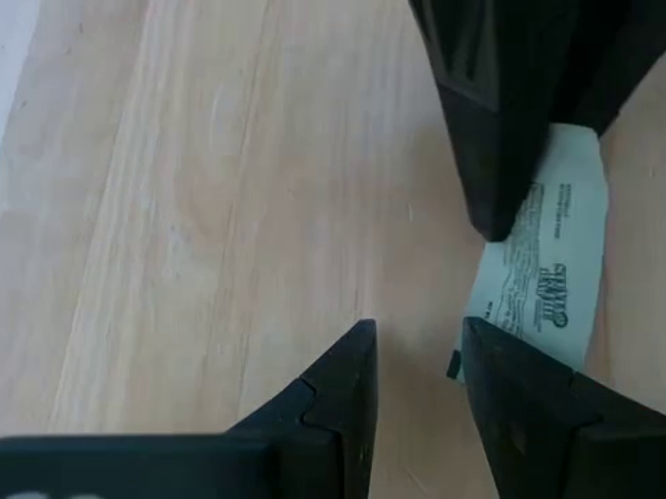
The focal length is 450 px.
Euclidean distance pixel (x=536, y=326) to pixel (x=407, y=334) (cm): 2.6
deeper of pixel (x=297, y=164) and pixel (x=43, y=96): pixel (x=43, y=96)
pixel (x=151, y=117) distance to camera (cm): 12.9
pixel (x=536, y=326) depth value (cm): 8.6
pixel (x=407, y=334) depth (cm): 9.4
Distance (pixel (x=285, y=313), pixel (x=160, y=190)) (cm): 4.8
estimated depth of pixel (x=285, y=313) (cm): 10.4
